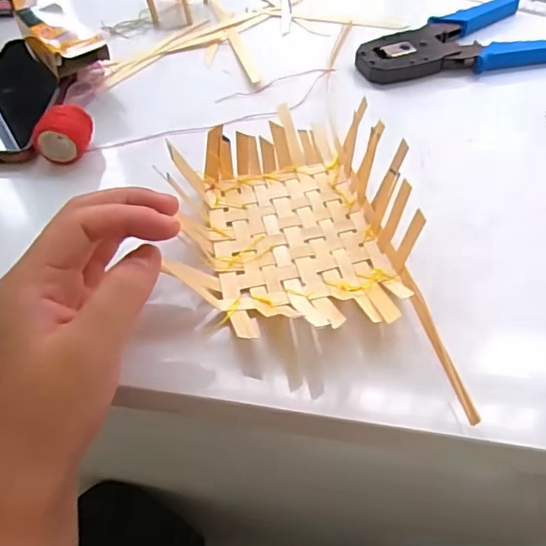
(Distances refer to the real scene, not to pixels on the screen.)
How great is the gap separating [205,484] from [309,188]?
53.0 centimetres

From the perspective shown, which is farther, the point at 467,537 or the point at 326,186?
the point at 467,537

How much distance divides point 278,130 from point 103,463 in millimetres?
497

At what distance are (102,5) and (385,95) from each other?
1.543 ft

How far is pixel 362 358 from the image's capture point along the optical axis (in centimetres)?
30.0

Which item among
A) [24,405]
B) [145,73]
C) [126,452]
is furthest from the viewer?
[126,452]

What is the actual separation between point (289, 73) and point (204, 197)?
16.3 cm

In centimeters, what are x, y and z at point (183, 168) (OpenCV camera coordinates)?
(-5.9, -6.9, 34.0)

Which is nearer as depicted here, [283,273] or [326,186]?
[283,273]

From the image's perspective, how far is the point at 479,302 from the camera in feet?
0.994

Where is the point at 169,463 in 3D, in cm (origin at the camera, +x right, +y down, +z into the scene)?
(-13.7, 25.1, 72.2)

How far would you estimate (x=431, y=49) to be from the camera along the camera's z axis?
427mm

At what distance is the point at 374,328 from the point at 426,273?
0.050 meters

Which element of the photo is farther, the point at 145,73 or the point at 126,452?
the point at 126,452

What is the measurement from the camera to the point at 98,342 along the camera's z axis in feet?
0.728

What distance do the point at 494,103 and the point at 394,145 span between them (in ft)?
0.327

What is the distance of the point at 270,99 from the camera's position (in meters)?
0.415

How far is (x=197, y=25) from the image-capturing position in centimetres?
48.5

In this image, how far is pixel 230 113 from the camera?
407 mm

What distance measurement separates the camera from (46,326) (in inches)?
8.63

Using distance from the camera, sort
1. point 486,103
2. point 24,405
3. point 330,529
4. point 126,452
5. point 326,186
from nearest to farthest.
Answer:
point 24,405 → point 326,186 → point 486,103 → point 126,452 → point 330,529

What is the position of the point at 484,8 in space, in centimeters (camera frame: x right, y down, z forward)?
(19.9, -24.8, 47.2)

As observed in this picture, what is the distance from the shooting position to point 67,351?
219 millimetres
